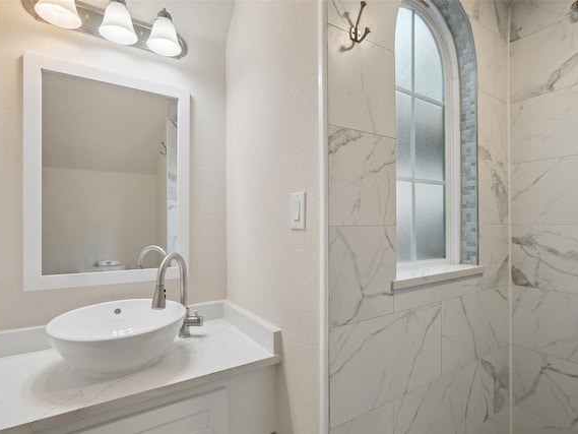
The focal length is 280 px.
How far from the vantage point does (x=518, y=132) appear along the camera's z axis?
1.48m

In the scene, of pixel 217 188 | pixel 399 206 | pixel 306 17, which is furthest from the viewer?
pixel 217 188

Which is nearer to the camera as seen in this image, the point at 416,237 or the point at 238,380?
the point at 238,380

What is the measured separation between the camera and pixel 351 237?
90 centimetres

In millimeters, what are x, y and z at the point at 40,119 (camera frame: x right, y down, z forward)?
(-999, -390, 1101)

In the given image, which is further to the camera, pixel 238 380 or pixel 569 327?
pixel 569 327

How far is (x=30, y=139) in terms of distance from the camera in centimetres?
108

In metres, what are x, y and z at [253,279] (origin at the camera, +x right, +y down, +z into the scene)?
(-0.16, 0.28, 1.26)

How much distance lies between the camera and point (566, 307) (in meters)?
1.31

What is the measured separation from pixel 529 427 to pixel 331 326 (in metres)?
1.37

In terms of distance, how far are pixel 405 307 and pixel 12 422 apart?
119 cm

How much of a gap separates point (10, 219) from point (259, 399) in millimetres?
1178

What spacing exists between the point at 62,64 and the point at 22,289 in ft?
3.01

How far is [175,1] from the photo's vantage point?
135 centimetres

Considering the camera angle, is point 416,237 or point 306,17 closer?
point 306,17

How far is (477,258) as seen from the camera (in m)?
1.37

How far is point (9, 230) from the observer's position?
105cm

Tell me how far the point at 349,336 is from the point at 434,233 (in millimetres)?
799

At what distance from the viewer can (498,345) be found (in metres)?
1.43

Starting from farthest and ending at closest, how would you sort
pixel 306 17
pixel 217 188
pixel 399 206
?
1. pixel 217 188
2. pixel 399 206
3. pixel 306 17

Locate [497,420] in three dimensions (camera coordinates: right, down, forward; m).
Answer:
(1.01, 0.99, 1.41)

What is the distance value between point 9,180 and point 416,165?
171 cm

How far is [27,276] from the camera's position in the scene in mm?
1069
